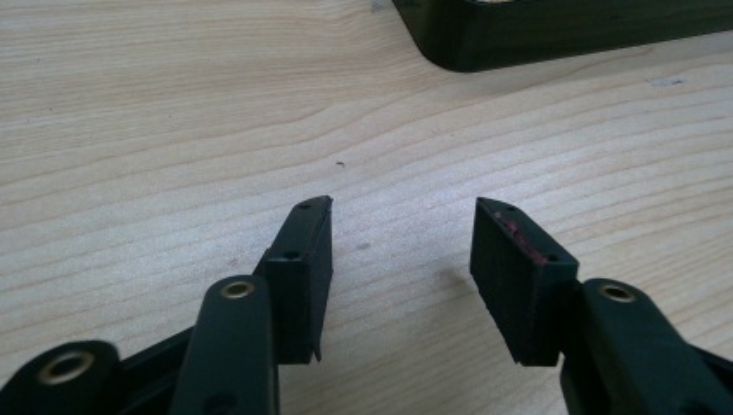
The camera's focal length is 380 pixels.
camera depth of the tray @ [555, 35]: 15cm
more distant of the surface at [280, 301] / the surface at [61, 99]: the surface at [61, 99]
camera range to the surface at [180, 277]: 10cm
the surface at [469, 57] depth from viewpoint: 15cm
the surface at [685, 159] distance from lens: 14cm
